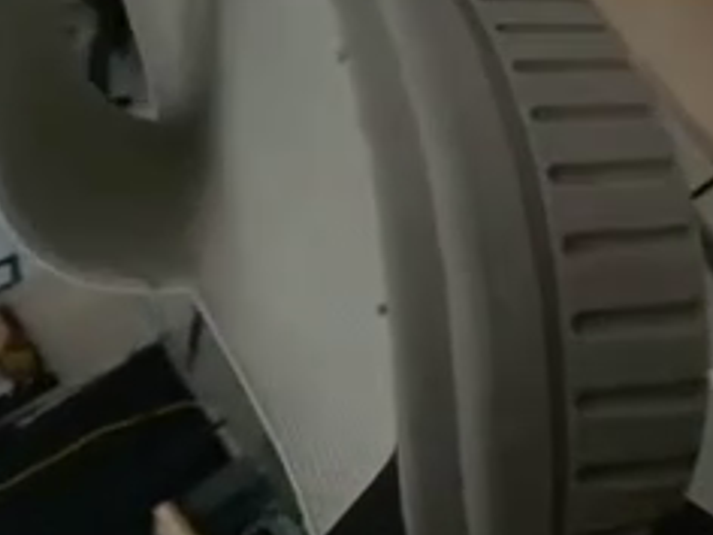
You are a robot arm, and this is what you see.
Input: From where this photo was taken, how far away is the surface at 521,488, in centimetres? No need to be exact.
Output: 7 cm
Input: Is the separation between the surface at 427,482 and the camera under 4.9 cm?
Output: nope
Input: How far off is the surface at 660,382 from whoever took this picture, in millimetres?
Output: 74 mm
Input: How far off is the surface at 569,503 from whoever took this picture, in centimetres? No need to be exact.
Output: 7 cm
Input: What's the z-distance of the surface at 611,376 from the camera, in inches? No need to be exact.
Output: 3 in
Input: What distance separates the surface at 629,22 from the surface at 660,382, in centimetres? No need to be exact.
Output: 18 cm
